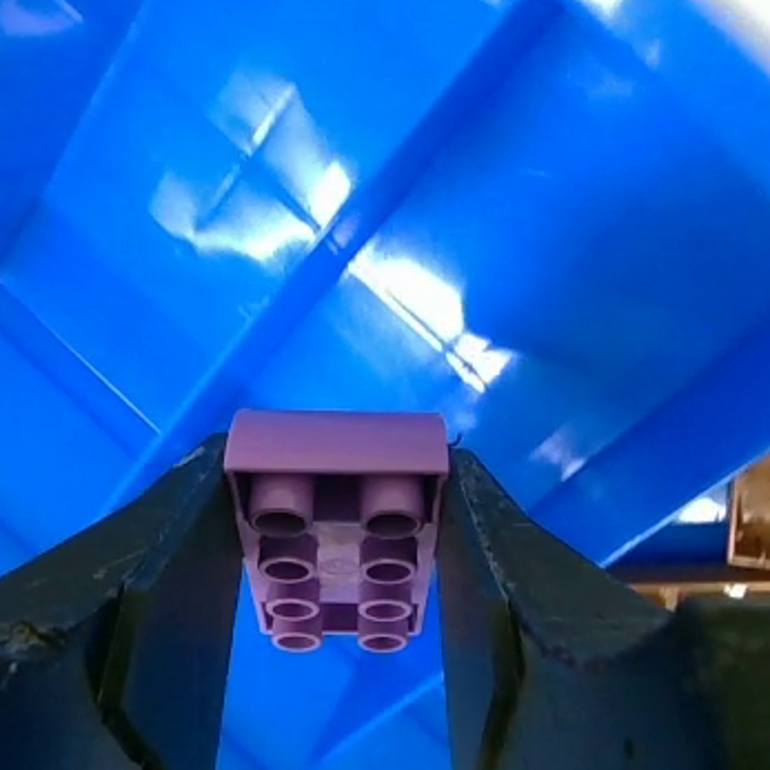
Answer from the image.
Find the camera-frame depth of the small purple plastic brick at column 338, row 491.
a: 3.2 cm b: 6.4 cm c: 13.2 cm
c
